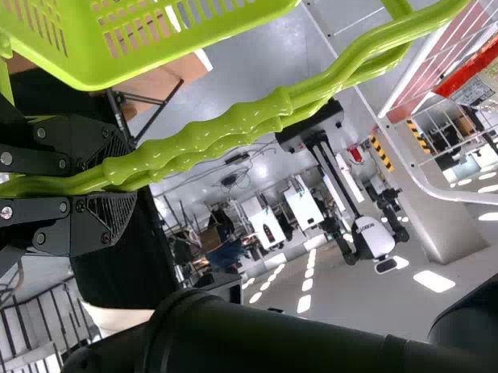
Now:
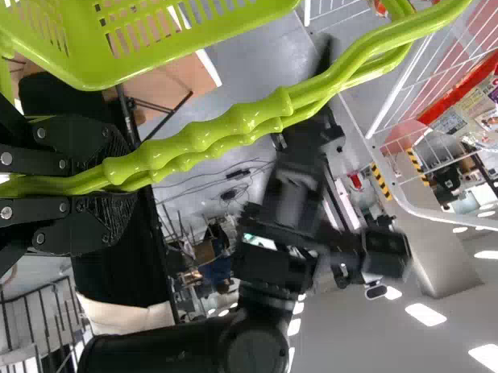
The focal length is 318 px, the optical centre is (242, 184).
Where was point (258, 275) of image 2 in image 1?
moved
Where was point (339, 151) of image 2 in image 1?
[338, 126]
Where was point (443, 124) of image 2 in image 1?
[466, 95]
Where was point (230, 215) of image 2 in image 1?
[232, 200]
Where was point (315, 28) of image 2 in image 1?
out of view
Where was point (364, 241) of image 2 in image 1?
moved
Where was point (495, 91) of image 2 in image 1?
out of view
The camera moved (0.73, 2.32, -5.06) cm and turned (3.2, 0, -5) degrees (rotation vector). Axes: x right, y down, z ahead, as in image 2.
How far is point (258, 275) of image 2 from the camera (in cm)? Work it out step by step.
Same point in image 1: it moved, so can't triangulate
Depth ≈ 36.0 cm
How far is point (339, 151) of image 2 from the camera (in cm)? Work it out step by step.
Same point in image 1: (338, 126)
Lens distortion: small
Corrected for the turn = (338, 126) rotated by (-3.2, 0, 5) degrees = (341, 153)
Disparity in x = 341 - 339 = 2 px, too small to triangulate
Depth ≈ 284.5 cm
